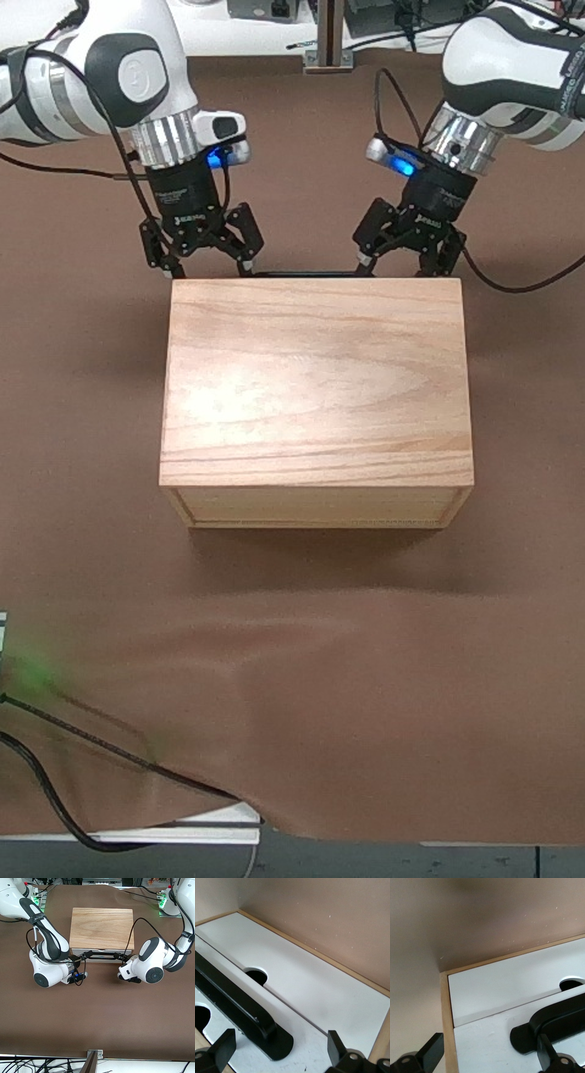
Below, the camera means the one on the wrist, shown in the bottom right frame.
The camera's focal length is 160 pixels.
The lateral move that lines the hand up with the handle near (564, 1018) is 0.075m right.
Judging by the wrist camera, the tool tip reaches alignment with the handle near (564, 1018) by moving up.
